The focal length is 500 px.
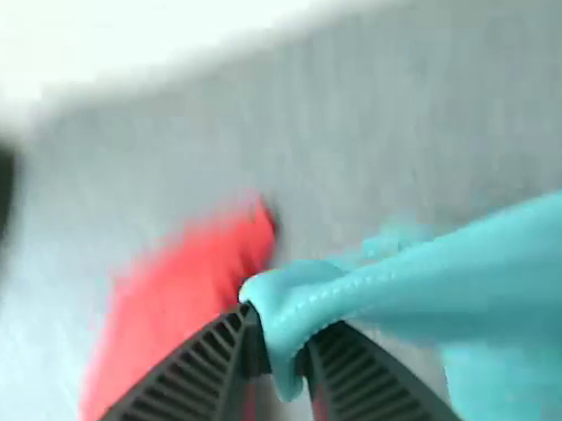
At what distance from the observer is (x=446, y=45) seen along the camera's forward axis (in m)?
0.428

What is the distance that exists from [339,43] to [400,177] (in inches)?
6.63

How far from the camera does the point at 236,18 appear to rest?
19.69 inches

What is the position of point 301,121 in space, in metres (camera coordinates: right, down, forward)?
(0.019, -0.081, 0.461)

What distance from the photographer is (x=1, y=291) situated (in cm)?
53.7

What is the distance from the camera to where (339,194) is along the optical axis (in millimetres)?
407

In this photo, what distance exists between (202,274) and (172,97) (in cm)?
25.2

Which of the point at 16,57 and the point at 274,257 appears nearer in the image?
the point at 274,257

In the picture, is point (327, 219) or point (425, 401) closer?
point (425, 401)

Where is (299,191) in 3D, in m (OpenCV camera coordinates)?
(0.016, -0.017, 0.427)

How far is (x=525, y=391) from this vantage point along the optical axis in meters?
0.258

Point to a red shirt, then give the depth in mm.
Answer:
(176, 302), 381 mm

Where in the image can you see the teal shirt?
(486,291)

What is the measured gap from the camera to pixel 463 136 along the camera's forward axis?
1.254 feet

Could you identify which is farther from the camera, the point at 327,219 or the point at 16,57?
the point at 16,57

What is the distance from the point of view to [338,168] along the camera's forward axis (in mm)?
419

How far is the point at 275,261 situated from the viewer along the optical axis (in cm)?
40.3

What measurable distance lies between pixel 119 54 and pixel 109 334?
29.2 centimetres

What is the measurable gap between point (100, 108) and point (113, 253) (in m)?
0.201
